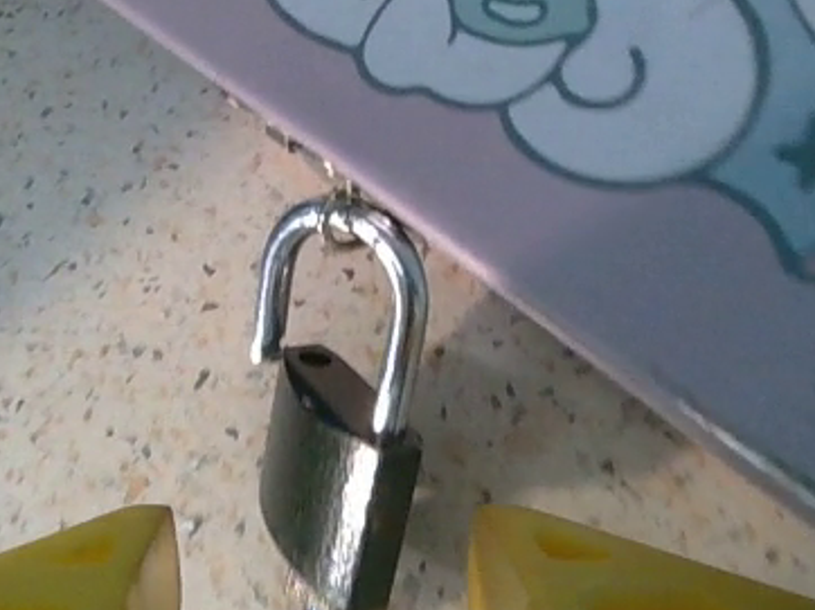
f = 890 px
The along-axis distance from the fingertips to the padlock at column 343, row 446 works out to 0.027m.
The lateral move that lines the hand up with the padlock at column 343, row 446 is 0.003m to the right.
